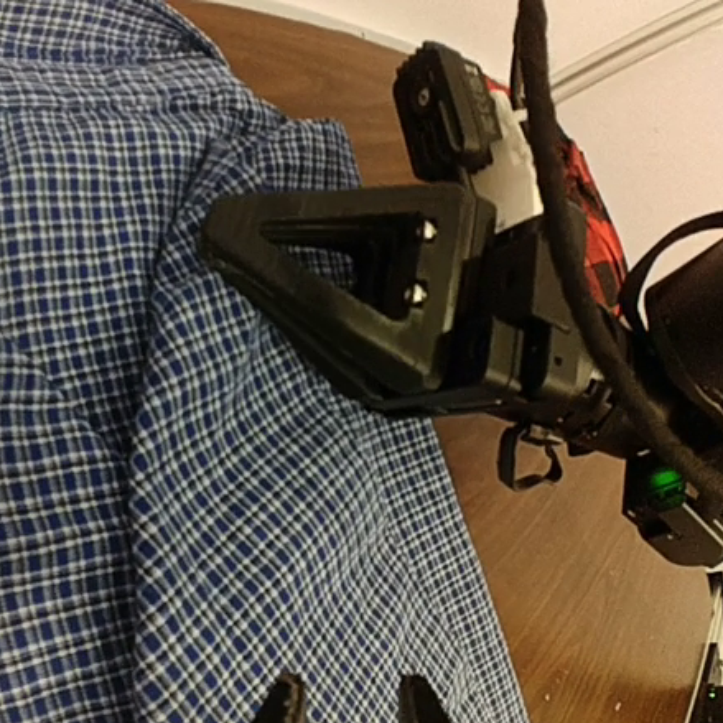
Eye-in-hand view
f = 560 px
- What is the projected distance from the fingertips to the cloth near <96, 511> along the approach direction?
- Approx. 4.5 centimeters.
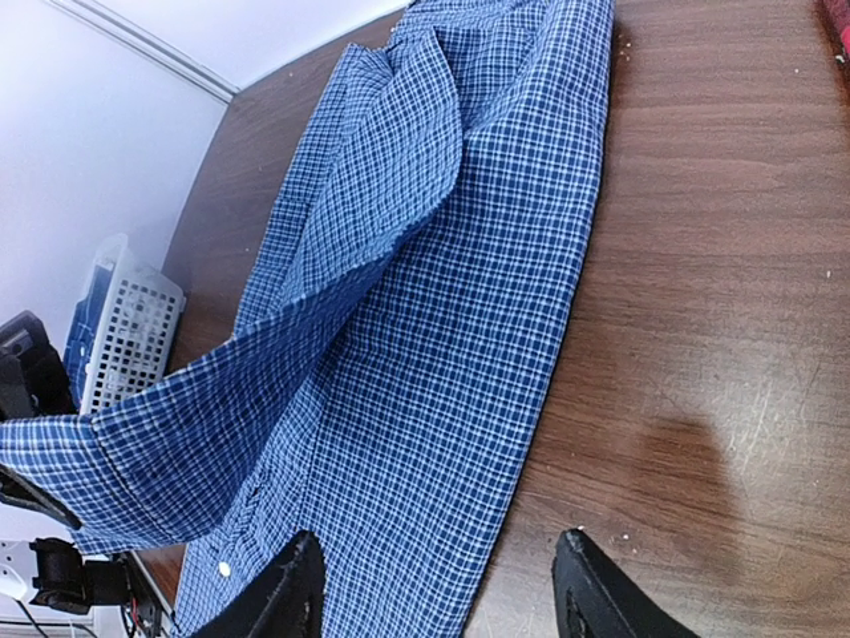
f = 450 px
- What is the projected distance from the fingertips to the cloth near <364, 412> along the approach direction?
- Approx. 15.0 centimeters.
